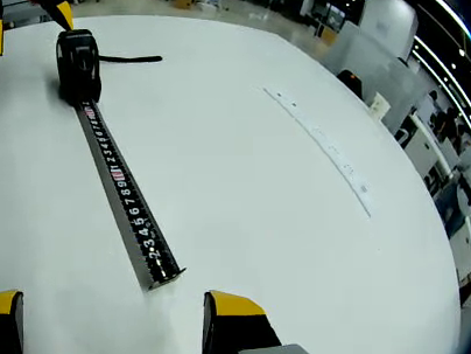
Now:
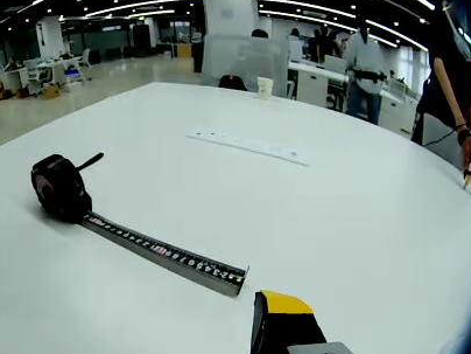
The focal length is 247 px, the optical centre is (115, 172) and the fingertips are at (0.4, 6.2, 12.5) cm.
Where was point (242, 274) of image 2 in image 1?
[172, 271]
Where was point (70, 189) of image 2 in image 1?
[79, 68]
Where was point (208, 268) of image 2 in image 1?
[145, 231]
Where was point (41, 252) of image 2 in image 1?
[22, 116]
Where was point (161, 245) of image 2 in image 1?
[123, 171]
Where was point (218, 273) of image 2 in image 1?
[149, 247]
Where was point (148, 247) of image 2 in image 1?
[110, 164]
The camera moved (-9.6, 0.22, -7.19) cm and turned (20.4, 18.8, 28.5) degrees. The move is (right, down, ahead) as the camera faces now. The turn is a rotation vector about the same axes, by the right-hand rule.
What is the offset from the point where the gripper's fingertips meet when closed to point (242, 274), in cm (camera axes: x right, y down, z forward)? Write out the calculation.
Match in image 1: (172, 271)
Lens distortion: too large to triangulate
Depth by eye ≈ 21.4 cm
Right of the camera ≈ 13.0 cm
Down from the camera ≈ 10.4 cm
Offset = (right, down, depth) − fingertips = (13.0, 10.4, 21.4) − (0.4, 6.2, 12.5) = (12.6, 4.2, 8.9) cm
Between the fingers? no
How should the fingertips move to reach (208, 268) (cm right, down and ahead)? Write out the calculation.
Match in image 1: (145, 231)
Lens distortion: too large to triangulate
Depth by eye ≈ 23.4 cm
Right of the camera ≈ 9.8 cm
Down from the camera ≈ 10.0 cm
Offset = (right, down, depth) − fingertips = (9.8, 10.0, 23.4) − (0.4, 6.2, 12.5) = (9.4, 3.8, 10.9) cm
Between the fingers? no
